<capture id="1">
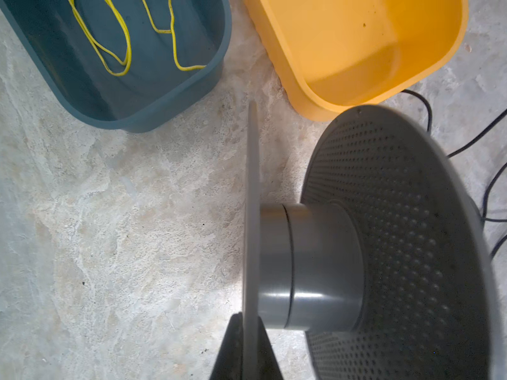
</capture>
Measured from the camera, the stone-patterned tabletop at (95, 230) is 9 inches away.
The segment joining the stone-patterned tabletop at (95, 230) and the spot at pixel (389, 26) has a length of 16 inches.
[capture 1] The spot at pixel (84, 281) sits 9 inches from the camera.
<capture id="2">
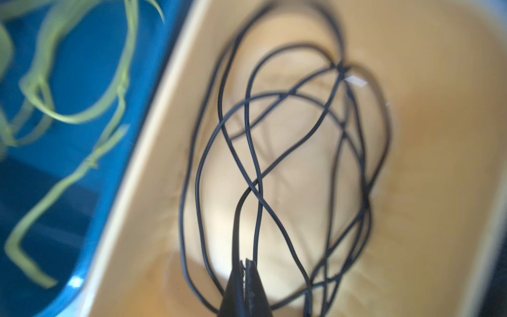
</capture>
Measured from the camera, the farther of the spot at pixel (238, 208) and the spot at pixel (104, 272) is the spot at pixel (238, 208).
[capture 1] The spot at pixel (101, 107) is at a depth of 9 inches.
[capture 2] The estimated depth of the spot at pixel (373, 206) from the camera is 6 inches.
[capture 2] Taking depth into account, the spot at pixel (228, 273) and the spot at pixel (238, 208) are 2 inches apart.
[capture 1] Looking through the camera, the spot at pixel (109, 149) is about 9 inches away.
